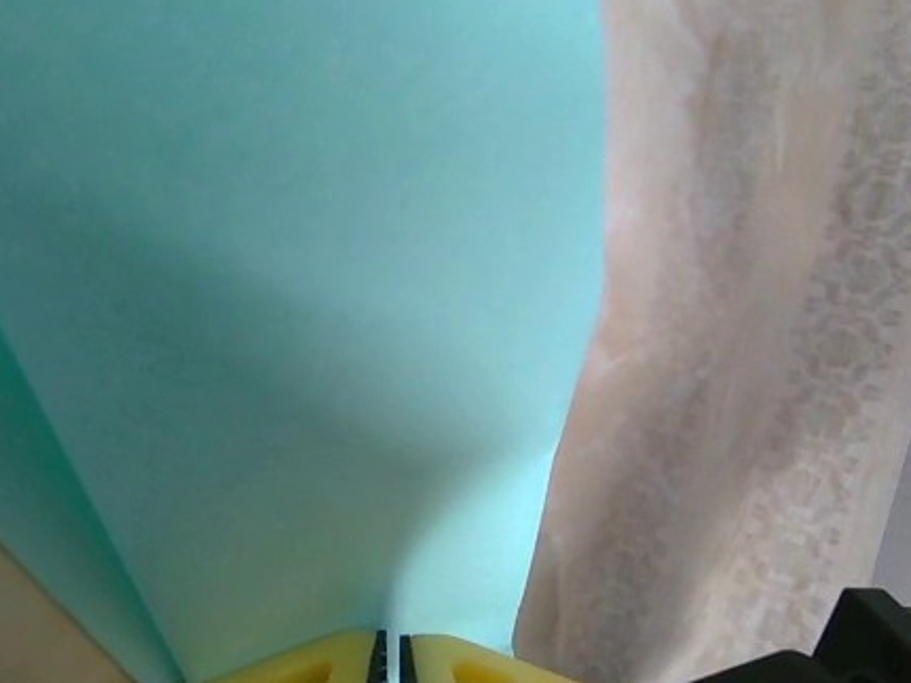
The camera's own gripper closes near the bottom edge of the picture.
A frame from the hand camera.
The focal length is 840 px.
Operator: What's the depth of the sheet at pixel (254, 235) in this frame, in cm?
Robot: 7.1 cm
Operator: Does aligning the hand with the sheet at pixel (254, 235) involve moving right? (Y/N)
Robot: N
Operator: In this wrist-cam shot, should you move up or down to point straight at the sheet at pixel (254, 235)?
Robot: Up
